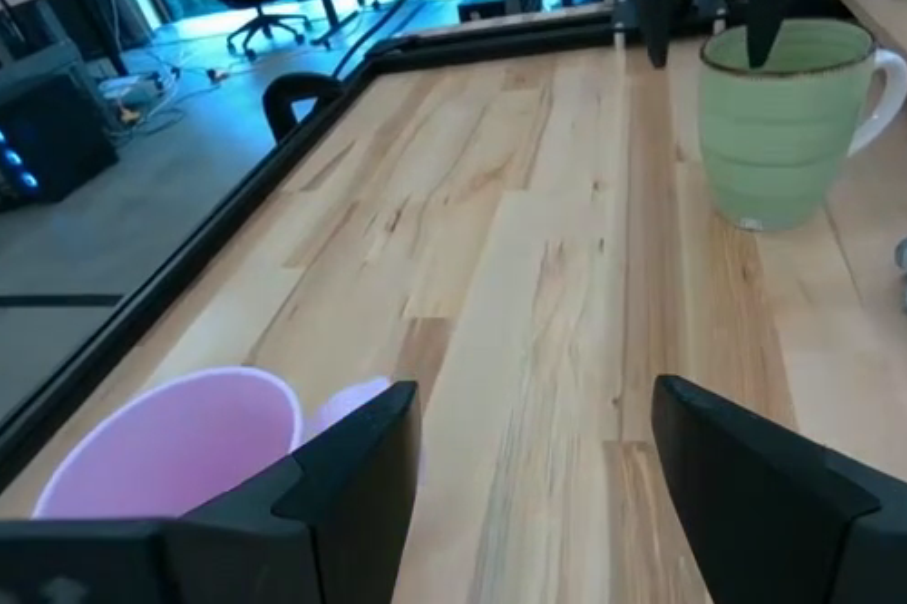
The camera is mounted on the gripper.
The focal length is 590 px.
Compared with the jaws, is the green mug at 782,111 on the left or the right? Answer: right
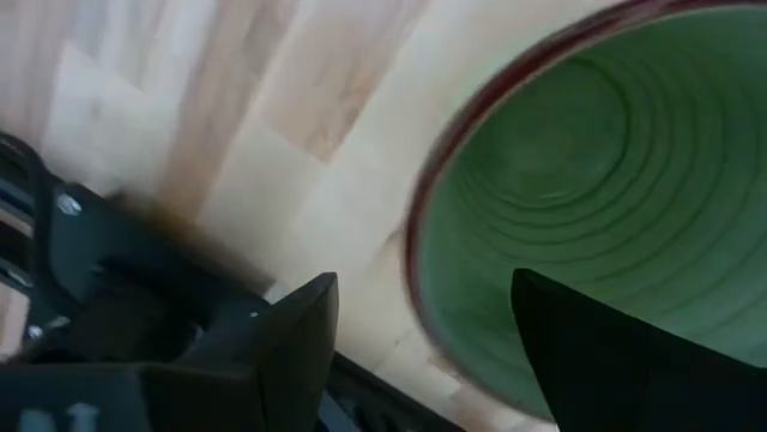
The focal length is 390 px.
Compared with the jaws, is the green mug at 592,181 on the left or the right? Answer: right
